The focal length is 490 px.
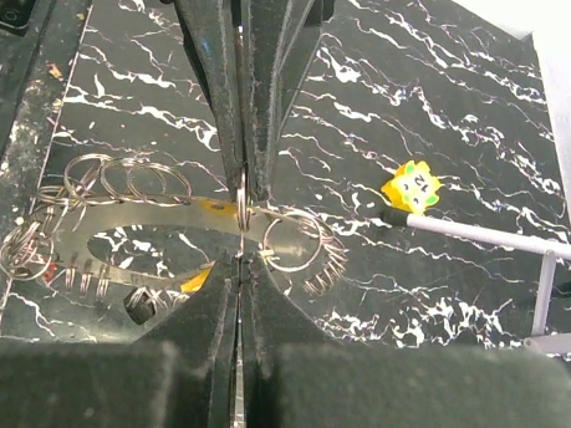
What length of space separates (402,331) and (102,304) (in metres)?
0.299

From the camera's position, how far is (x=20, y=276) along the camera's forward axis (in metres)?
0.335

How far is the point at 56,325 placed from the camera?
0.337 meters

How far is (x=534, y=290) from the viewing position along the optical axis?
64.7cm

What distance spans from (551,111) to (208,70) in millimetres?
830

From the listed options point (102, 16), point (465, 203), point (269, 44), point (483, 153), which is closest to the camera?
point (269, 44)

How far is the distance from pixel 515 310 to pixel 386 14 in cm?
41.6

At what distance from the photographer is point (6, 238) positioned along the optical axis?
345 millimetres

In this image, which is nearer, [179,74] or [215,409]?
[215,409]

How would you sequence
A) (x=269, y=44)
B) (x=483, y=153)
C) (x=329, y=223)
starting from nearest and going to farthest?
(x=269, y=44) < (x=329, y=223) < (x=483, y=153)

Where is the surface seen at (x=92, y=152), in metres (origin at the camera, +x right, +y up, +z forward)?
(-0.159, 0.051, 0.388)

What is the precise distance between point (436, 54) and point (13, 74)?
55.2 cm

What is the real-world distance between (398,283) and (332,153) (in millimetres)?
153

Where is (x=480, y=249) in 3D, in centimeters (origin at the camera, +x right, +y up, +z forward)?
(23.7, -4.3, 61.5)

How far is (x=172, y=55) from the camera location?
18.05 inches

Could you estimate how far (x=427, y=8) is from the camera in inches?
28.50

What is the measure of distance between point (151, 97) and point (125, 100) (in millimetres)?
25

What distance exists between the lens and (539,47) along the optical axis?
2.870 feet

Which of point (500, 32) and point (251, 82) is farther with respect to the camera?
point (500, 32)

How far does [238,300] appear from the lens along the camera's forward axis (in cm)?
10.4

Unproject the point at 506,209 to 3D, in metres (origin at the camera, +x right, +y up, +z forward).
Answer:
(0.292, 0.006, 0.669)

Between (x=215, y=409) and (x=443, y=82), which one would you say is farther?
(x=443, y=82)

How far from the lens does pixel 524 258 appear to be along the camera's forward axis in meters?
0.656
